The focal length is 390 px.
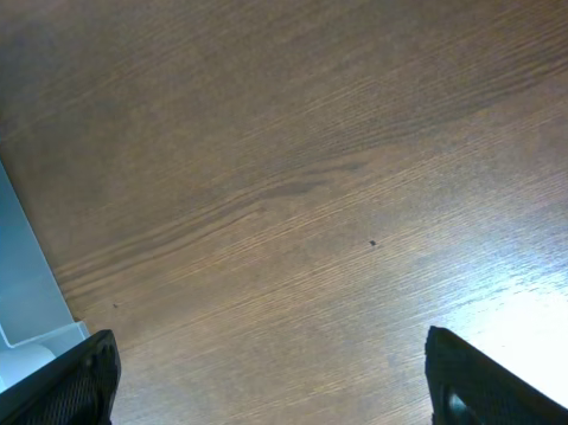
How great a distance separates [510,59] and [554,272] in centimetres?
19.1

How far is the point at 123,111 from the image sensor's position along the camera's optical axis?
1.213ft

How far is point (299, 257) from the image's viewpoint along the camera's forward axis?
0.362m

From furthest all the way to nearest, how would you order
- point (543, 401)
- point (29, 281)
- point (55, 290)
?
point (55, 290) → point (29, 281) → point (543, 401)

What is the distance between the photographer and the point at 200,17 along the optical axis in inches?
14.27

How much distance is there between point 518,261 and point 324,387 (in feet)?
0.687

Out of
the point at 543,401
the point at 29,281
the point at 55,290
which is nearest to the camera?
the point at 543,401

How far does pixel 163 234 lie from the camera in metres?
0.370

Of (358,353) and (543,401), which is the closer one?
(543,401)

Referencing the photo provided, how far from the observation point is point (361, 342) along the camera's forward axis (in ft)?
1.183

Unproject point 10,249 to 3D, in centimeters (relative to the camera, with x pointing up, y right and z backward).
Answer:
(-3.4, -25.7, -34.4)

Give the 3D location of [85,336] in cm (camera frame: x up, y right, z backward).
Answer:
(-12.6, -20.0, -37.6)

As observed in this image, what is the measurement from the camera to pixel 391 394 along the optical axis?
0.360 meters

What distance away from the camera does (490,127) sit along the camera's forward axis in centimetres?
34.8

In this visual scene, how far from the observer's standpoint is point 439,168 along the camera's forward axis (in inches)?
13.86

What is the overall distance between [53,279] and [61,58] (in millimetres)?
225

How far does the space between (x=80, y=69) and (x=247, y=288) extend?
0.274 meters

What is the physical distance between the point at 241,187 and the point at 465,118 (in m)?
0.211

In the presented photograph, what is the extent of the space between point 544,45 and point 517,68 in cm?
2.9

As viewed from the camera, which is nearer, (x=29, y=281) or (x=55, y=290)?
(x=29, y=281)

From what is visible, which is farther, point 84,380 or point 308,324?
point 308,324

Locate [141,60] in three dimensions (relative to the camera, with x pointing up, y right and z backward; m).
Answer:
(0.149, -0.139, -0.367)

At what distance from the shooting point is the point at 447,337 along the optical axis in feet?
0.283
